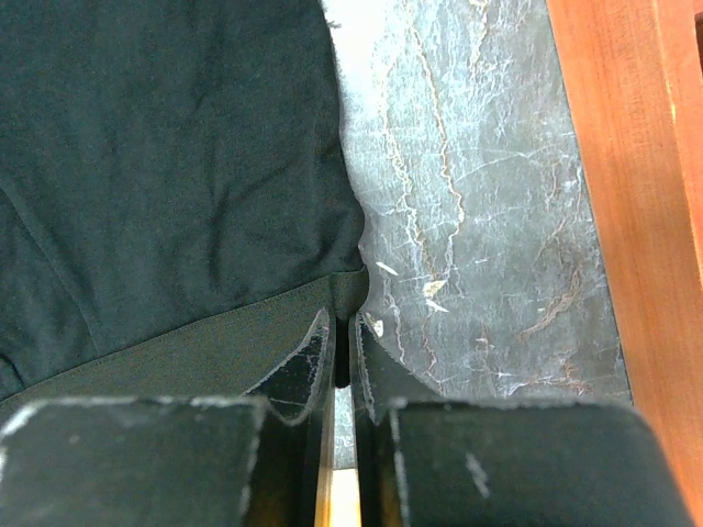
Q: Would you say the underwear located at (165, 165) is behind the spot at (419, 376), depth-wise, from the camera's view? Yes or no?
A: yes
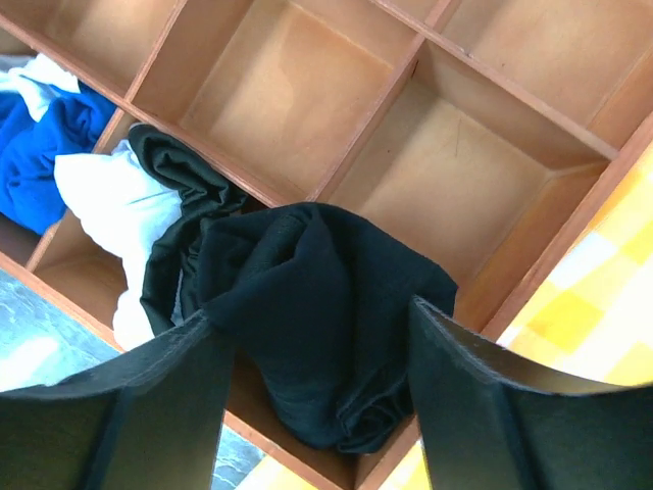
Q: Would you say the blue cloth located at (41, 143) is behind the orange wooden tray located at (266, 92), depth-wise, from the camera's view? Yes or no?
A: no
